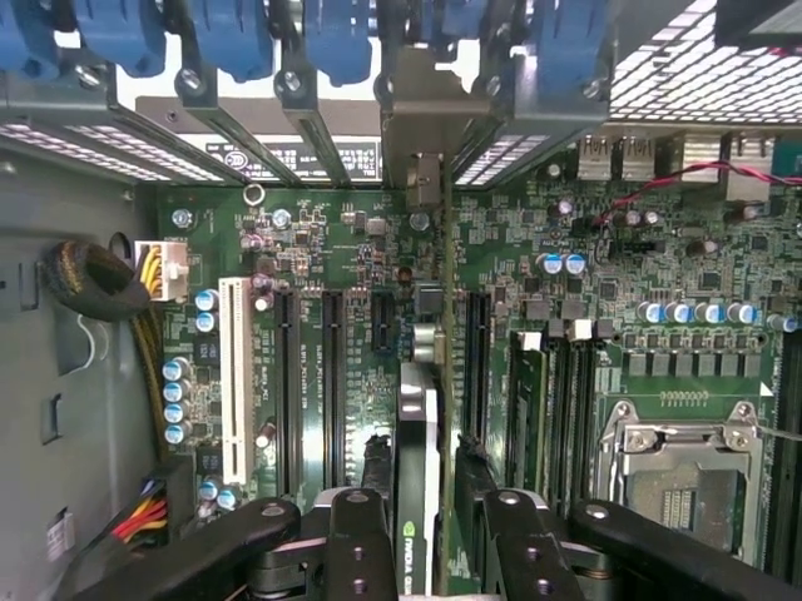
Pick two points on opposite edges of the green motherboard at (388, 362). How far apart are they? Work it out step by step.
Actual size ~ 27.1 cm
Endpoints: (166, 354), (777, 377)
Apparent size = sqrt((777 - 166)**2 + (377 - 354)**2) = 611 px
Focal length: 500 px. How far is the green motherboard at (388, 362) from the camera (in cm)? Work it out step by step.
Distance = focal length * actual size / apparent size = 500 * 27.1 / 611 = 22.2 cm
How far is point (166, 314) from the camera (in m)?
0.209
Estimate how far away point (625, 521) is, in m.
0.096
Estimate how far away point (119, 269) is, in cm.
17.2
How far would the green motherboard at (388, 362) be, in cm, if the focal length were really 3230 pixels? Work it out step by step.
Distance = focal length * actual size / apparent size = 3230 * 27.1 / 611 = 143.3 cm
